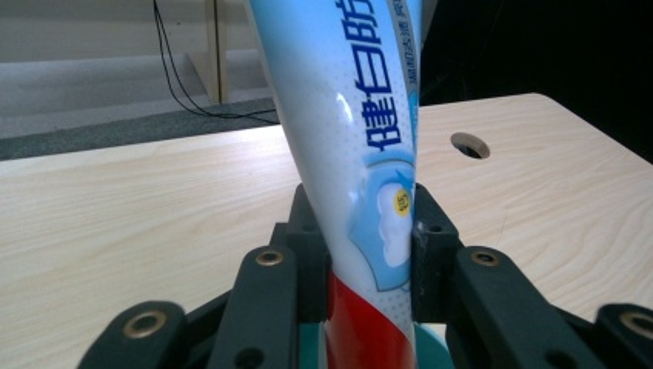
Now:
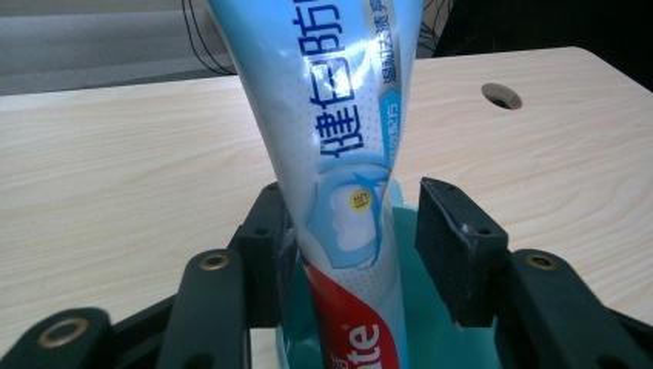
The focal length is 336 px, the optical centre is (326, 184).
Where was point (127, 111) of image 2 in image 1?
[91, 178]
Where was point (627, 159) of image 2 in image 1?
[591, 204]
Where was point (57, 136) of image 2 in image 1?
[13, 209]
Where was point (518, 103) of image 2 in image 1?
[486, 152]
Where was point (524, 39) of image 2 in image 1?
[491, 78]
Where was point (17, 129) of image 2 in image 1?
out of view
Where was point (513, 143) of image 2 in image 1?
[484, 194]
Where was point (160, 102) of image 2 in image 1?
[128, 166]
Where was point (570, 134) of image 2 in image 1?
[537, 182]
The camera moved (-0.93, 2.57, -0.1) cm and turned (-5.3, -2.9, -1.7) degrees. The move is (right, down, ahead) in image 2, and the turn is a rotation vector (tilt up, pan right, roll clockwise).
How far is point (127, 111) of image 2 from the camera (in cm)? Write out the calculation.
Match in image 1: (91, 178)
Lens distortion: small
Without the rotation = (91, 178) rotated by (5.3, 2.9, 1.7) degrees = (115, 141)
Shift in y = 141 - 111 = 30 px
Pixels from centre = 141 - 184 = -43 px
Depth = (focal length * move down - pixels from centre * move ahead) / shift = (336 * 2.57 - (-43) * (-0.1)) / 30 = (863.52 - 4.3) / 30 = 859.22 / 30 = 28.6 cm
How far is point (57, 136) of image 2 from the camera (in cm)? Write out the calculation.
Match in image 1: (13, 209)
Lens distortion: small
Without the rotation = (13, 209) rotated by (5.3, 2.9, 1.7) degrees = (44, 169)
Shift in y = 169 - 136 = 33 px
Pixels from centre = 169 - 184 = -15 px
Depth = (focal length * move down - pixels from centre * move ahead) / shift = (336 * 2.57 - (-15) * (-0.1)) / 33 = (863.52 - 1.5) / 33 = 862.02 / 33 = 26.1 cm
